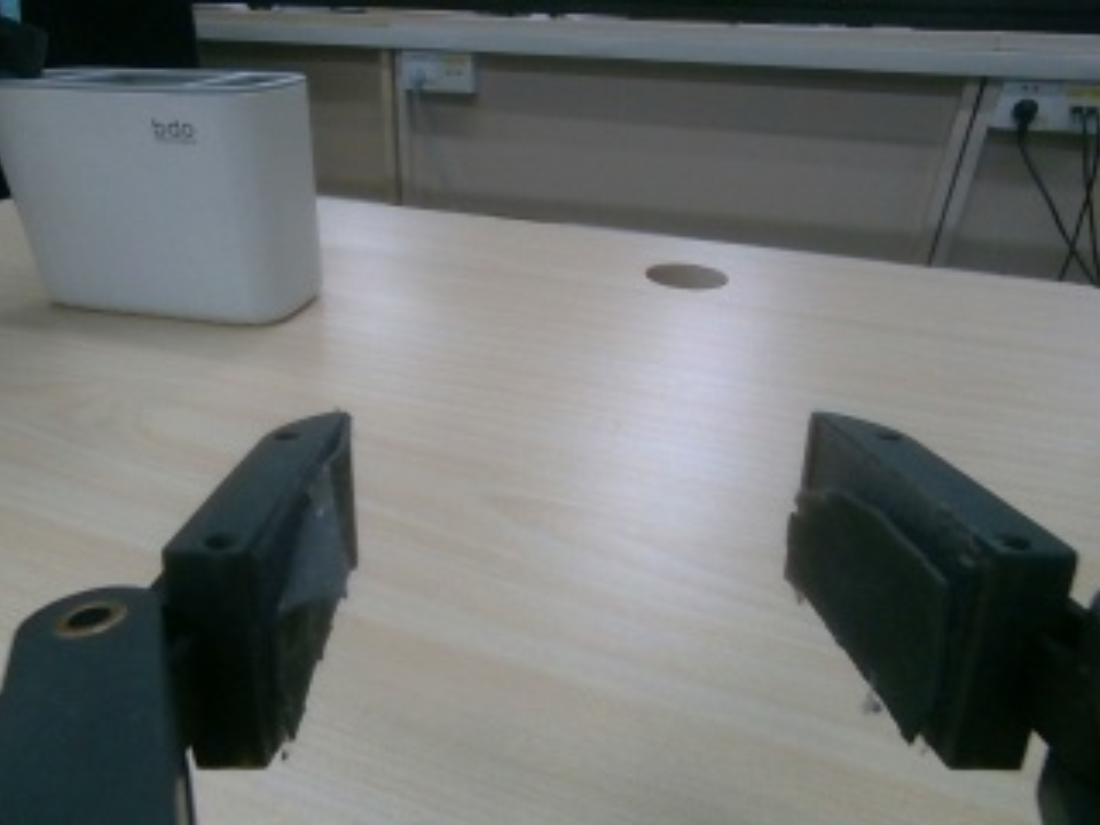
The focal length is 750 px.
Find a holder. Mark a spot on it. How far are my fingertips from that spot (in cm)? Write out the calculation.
Where the fingertips would meet: pixel (566, 455), depth ≈ 11.2 cm
Holder: pixel (166, 197), depth ≈ 34.9 cm
Forward = object depth - fingertip depth = 34.9 - 11.2 = 23.7 cm
Right of the fingertips ≈ -16.9 cm
Down from the fingertips ≈ -10.7 cm
Total distance = √(forward² + right² + down²) = √(23.7² + (-16.9)² + (-10.7)²) = 31.0 cm
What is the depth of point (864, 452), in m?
0.091
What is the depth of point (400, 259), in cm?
47.8
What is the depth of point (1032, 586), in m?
0.069
